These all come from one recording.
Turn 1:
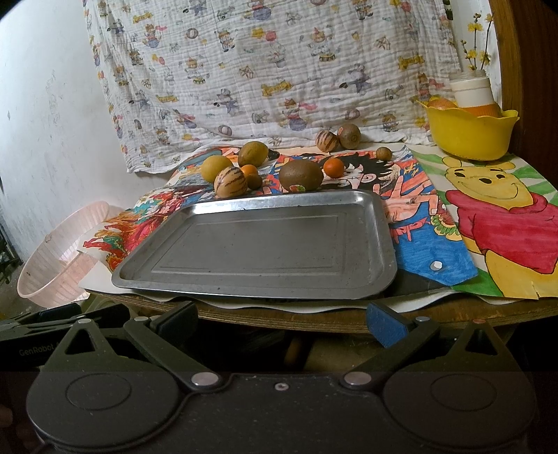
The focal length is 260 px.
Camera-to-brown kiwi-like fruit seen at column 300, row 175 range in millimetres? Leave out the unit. 353
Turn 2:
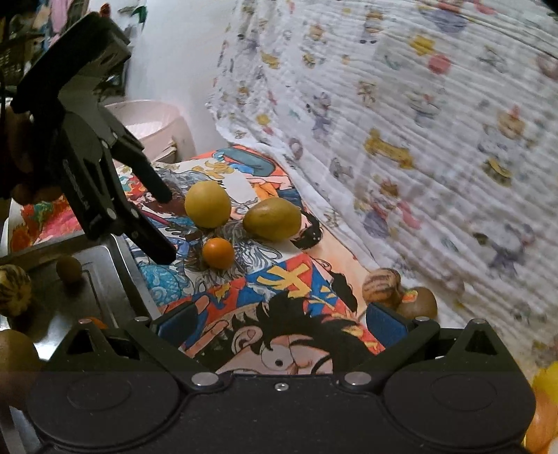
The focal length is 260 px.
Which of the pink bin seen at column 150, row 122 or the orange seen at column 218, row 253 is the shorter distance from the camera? orange
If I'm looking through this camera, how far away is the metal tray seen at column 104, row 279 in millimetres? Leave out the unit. 225
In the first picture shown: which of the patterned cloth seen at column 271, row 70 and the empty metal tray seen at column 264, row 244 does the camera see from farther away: patterned cloth
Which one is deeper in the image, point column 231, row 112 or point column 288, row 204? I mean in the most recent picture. point column 231, row 112
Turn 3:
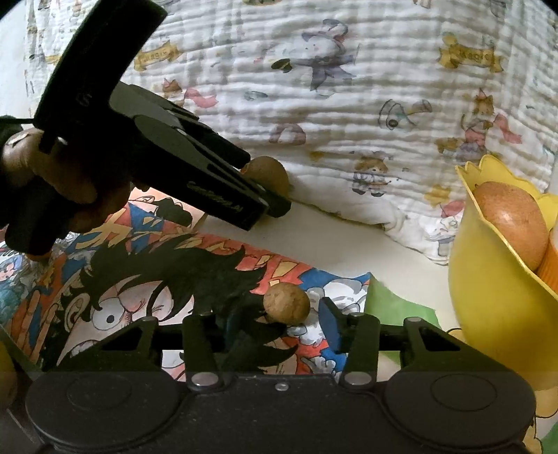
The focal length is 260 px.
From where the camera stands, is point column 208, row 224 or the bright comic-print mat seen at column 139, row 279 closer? bright comic-print mat seen at column 139, row 279
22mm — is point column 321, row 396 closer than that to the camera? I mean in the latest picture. no
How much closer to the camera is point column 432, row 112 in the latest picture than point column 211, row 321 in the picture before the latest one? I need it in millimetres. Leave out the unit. 58
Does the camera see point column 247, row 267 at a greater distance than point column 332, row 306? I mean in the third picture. yes
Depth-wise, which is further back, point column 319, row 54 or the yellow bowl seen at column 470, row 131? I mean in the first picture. point column 319, row 54
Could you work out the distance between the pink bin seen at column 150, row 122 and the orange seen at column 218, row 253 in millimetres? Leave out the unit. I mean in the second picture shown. 1058
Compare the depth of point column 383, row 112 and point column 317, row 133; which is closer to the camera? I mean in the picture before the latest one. point column 383, row 112
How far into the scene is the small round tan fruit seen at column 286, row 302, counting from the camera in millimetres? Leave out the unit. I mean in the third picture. 155
